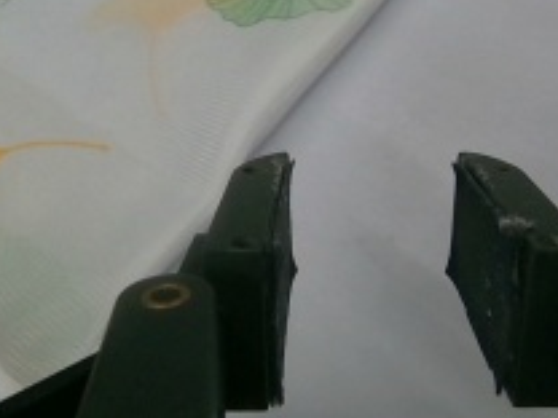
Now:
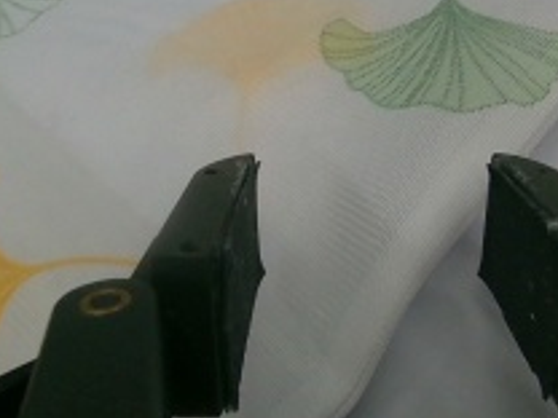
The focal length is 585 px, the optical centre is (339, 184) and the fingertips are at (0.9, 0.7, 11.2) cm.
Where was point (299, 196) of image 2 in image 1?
[184, 97]
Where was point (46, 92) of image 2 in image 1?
[14, 50]
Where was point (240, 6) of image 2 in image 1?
out of view
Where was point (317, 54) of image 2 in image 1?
[203, 2]
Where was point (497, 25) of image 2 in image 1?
out of view
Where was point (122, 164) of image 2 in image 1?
[67, 90]
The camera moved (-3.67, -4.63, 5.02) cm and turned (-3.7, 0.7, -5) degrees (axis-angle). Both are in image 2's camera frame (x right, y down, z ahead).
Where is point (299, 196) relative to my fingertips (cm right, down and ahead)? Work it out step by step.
Same point in image 1: (184, 97)
Lens distortion: small
Without the rotation = (184, 97) rotated by (3.7, -0.7, 5) degrees = (184, 44)
Parallax in y = 44 - 196 = -152 px
Pixels from centre = 44 - 184 = -140 px
Depth = (focal length * move down - pixels from centre * move ahead) / parallax = (585 * (-4.63) - (-140) * 5.02) / (-152) = (-2708.55 - (-702.8)) / (-152) = -2005.75 / (-152) = 13.2 cm
Right of the camera = (x - centre x) * depth / focal length = (299 - 339) * 13.2 / 585 = -0.9 cm
Down from the camera = (y - centre y) * depth / focal length = (196 - 184) * 13.2 / 585 = 0.3 cm
Offset = (right, down, depth) - fingertips = (-0.9, 0.3, 13.2) - (0.9, 0.7, 11.2) = (-1.8, -0.4, 2.0) cm
Is that point where the fingertips would close? no
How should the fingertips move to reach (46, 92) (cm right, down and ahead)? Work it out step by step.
Same point in image 1: (14, 50)
Lens distortion: small
Without the rotation = (14, 50) rotated by (3.7, -0.7, 5) degrees = (13, -21)
Parallax in y = -21 - 92 = -113 px
Pixels from centre = -21 - 184 = -205 px
Depth = (focal length * move down - pixels from centre * move ahead) / parallax = (585 * (-4.63) - (-205) * 5.02) / (-113) = (-2708.55 - (-1029.1)) / (-113) = -1679.45 / (-113) = 14.9 cm
Right of the camera = (x - centre x) * depth / focal length = (46 - 339) * 14.9 / 585 = -7.5 cm
Down from the camera = (y - centre y) * depth / focal length = (92 - 184) * 14.9 / 585 = -2.3 cm
Offset = (right, down, depth) - fingertips = (-7.5, -2.3, 14.9) - (0.9, 0.7, 11.2) = (-8.4, -3.0, 3.7) cm
Is that point where the fingertips would close? no
